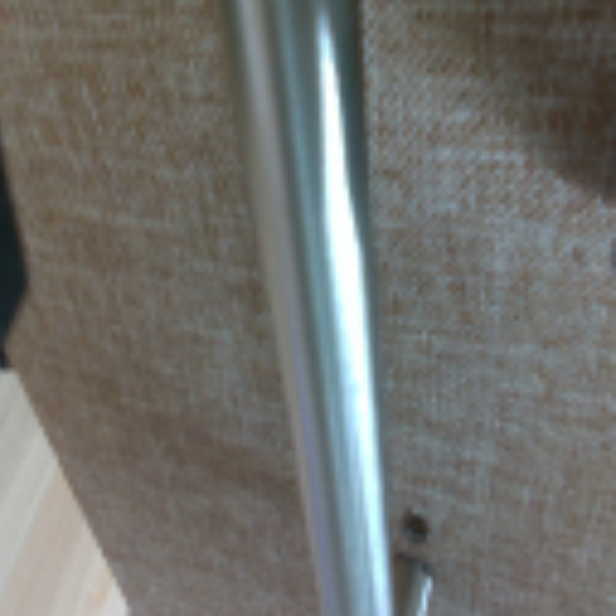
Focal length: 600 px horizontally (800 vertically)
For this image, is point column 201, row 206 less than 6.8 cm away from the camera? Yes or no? no
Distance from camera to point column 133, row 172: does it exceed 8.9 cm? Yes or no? yes
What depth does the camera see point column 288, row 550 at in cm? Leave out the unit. 17.7
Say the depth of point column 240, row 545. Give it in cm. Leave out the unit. 18.4
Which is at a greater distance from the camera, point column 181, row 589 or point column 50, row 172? point column 181, row 589
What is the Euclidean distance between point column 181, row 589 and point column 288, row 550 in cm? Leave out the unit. 5.3
